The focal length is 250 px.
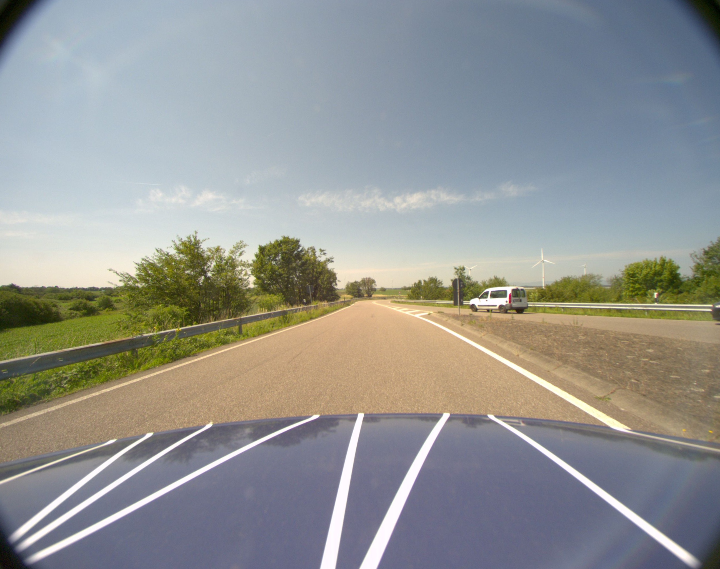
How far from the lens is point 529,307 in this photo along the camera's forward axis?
15.1 metres

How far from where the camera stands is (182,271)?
1397cm

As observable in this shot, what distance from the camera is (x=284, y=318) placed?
13695 mm

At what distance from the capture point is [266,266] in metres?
25.9

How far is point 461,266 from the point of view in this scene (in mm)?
34263

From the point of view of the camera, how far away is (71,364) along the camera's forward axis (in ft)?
15.9

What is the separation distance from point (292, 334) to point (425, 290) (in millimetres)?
38644

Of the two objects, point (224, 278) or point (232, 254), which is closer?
point (224, 278)

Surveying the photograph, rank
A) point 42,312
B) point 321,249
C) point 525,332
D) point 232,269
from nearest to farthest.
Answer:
point 525,332
point 232,269
point 321,249
point 42,312

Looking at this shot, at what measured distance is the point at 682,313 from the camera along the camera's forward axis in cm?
1294

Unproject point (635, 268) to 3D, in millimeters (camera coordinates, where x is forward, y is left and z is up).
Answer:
(55050, -59579, 4170)

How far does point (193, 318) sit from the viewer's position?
1402 cm

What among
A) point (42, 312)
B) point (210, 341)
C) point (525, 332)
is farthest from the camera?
point (42, 312)

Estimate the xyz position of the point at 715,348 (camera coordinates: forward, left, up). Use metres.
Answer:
(5.59, -7.83, -1.35)

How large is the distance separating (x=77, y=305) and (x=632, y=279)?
128 meters

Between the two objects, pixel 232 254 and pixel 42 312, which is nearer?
pixel 232 254

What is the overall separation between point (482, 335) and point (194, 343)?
29.0ft

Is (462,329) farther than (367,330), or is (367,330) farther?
(367,330)

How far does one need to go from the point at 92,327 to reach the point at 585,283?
116m

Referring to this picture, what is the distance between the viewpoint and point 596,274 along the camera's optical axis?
78005 millimetres

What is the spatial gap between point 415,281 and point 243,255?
120ft

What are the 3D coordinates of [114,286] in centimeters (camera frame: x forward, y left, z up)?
(1318, 1285, 5)

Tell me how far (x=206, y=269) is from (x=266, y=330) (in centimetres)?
739
